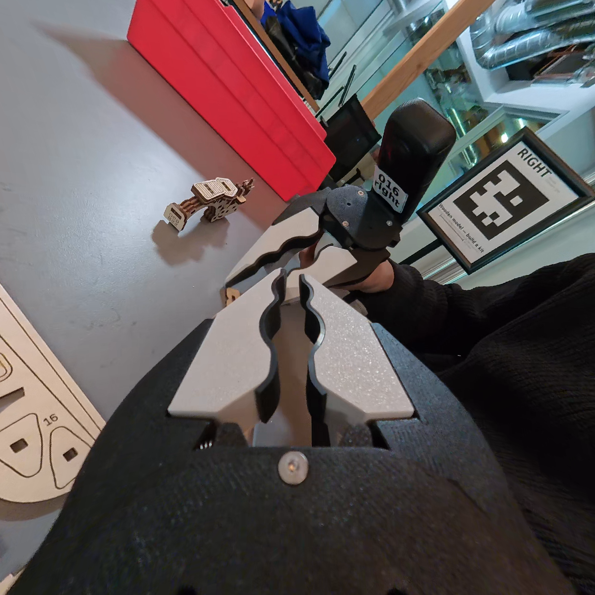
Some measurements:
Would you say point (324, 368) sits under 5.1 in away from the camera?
yes
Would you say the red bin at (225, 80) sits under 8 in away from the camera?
no
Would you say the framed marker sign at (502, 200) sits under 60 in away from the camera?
yes
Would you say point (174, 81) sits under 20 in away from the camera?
yes
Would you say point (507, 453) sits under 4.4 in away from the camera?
no
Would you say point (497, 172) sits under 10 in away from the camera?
no
